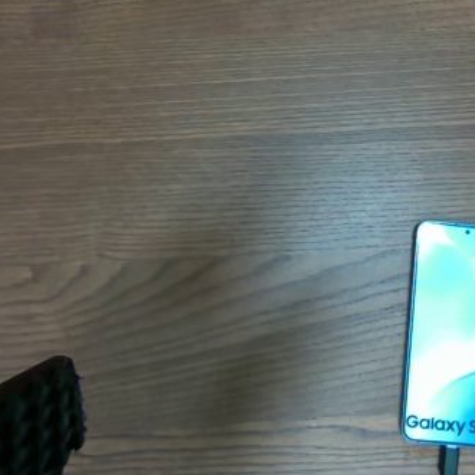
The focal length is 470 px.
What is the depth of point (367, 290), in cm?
34.9
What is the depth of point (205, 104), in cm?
35.8
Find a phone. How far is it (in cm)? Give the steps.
Location: (459, 324)
Opposite edges: (453, 445), (466, 225)
Apparent span = sqrt((466 - 453)^2 + (445 - 225)^2) = 220 px
True span: about 15.8 cm
Distance = focal length * true span / apparent span = 470 * 15.8 / 220 = 33.8 cm
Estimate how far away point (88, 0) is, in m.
0.362
